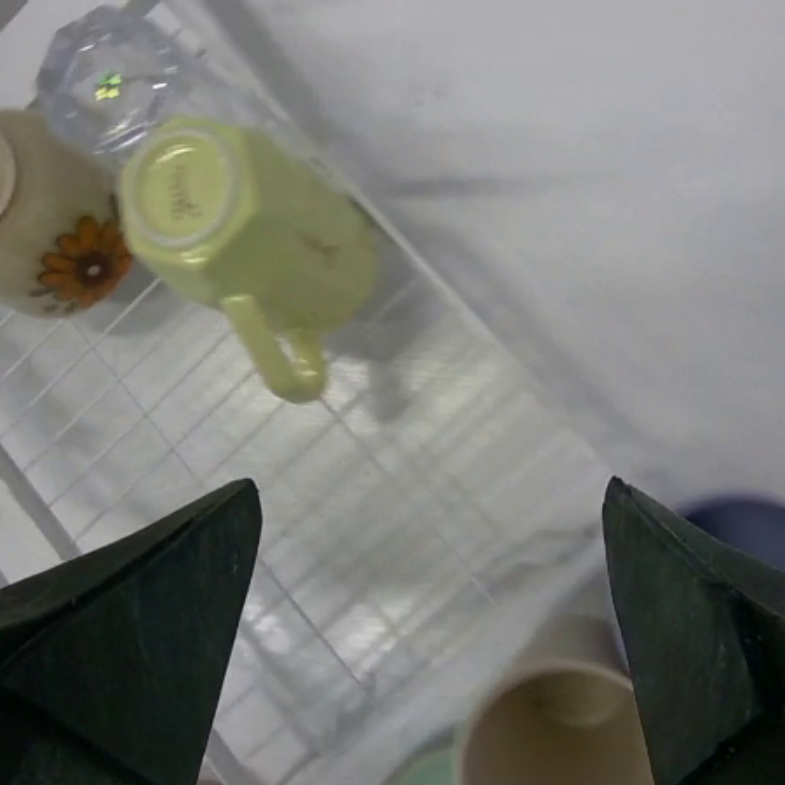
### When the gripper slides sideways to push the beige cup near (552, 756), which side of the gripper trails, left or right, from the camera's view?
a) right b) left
b

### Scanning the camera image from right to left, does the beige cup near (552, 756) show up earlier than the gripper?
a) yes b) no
a

